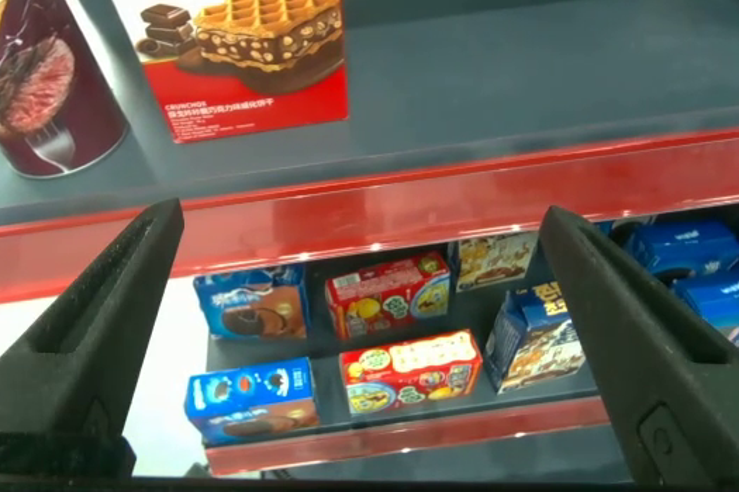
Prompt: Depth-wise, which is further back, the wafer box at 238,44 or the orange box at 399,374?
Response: the orange box

